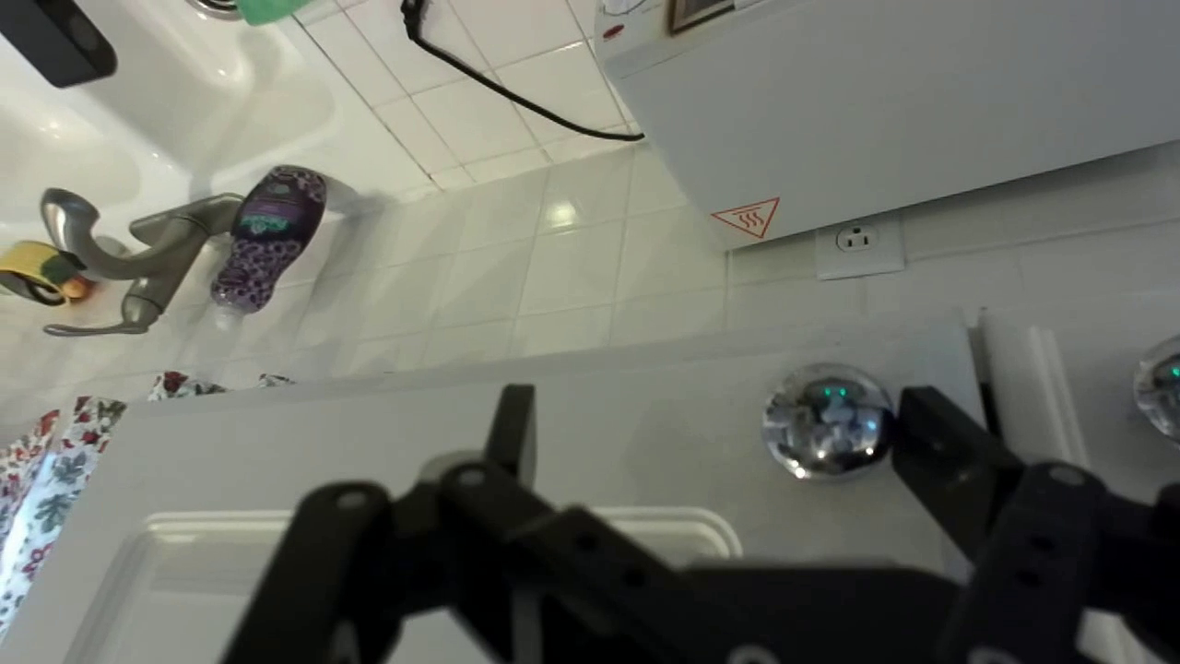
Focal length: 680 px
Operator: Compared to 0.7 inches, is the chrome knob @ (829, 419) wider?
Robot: Yep.
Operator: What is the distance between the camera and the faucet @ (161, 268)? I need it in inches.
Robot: 38.3 inches.
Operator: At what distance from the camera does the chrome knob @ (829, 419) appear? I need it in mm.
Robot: 170 millimetres.
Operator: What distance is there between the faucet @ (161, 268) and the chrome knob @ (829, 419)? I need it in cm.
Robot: 105.7 centimetres.
